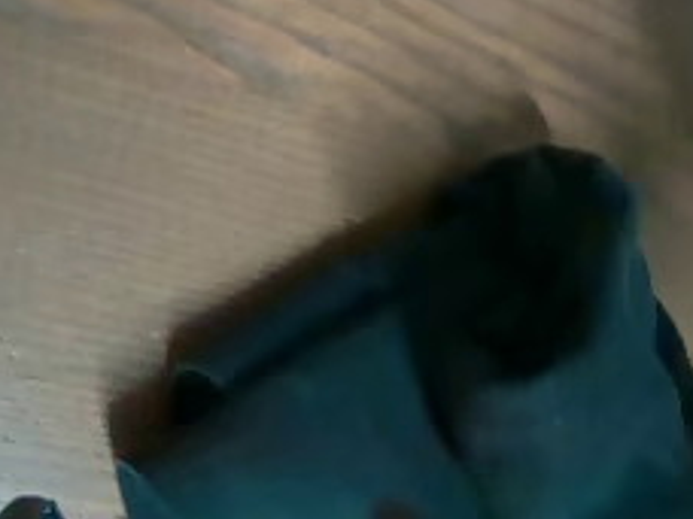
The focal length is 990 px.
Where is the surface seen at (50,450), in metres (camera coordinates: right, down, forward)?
(-0.089, 0.057, 0.289)

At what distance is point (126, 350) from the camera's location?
30.1cm

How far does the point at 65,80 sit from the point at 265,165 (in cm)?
7.2

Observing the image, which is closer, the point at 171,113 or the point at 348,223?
the point at 171,113

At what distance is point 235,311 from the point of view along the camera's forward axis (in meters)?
0.320

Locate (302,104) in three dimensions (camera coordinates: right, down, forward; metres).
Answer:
(-0.016, -0.052, 0.331)

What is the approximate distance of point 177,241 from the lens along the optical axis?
30.8cm

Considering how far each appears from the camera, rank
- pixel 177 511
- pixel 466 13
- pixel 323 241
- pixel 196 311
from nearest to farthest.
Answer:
pixel 177 511 → pixel 196 311 → pixel 323 241 → pixel 466 13

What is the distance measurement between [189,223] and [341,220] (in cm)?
5.6

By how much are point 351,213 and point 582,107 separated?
0.112 meters

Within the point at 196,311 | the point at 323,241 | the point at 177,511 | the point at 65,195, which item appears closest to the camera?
the point at 177,511

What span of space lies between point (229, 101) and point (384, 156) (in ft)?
0.202

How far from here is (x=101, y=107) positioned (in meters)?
0.294

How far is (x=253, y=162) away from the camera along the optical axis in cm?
32.2

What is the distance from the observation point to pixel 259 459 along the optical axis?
272mm

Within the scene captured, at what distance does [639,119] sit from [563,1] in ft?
0.192

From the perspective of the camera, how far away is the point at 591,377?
30.1 cm

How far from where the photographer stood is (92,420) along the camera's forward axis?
0.295 metres

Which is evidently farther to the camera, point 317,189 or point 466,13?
point 466,13

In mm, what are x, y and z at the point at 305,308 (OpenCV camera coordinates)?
(-14, 15, 309)

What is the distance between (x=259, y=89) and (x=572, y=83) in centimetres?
13.5

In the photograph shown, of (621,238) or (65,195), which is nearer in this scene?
(65,195)

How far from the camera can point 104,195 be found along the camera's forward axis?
0.295 meters
